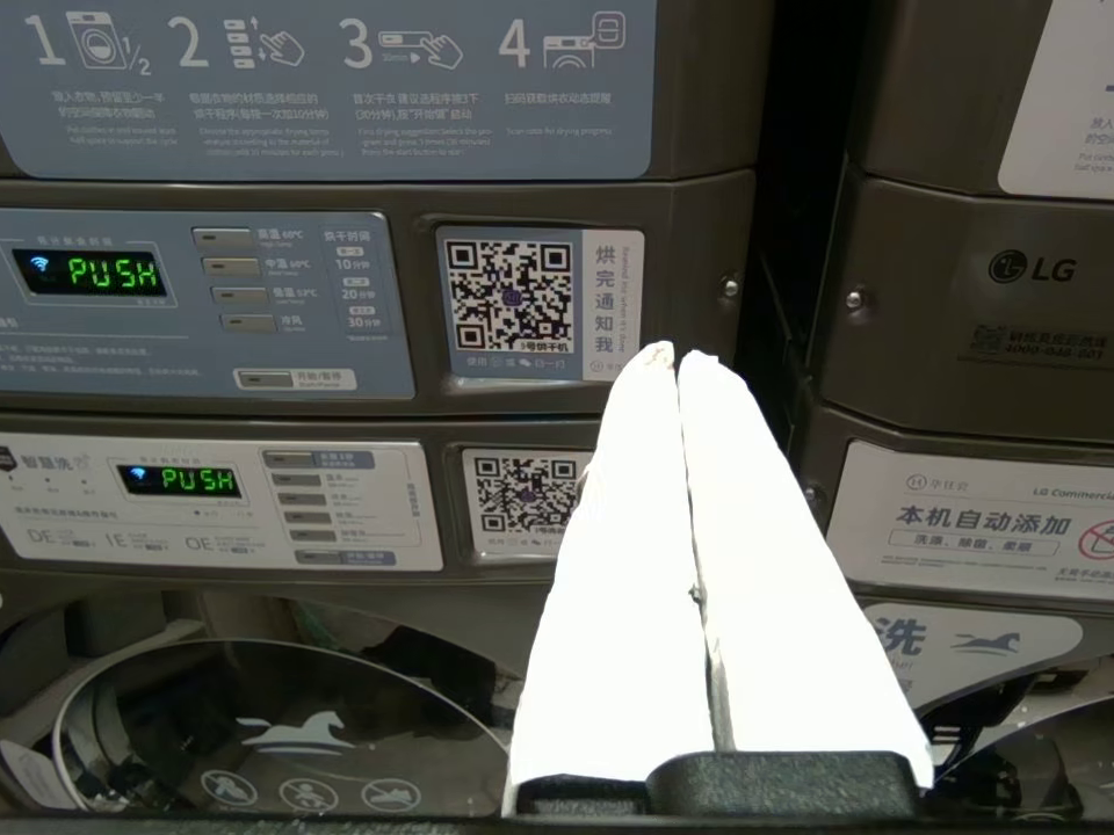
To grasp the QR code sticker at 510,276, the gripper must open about 6 cm.
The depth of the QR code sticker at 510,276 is 38 cm.
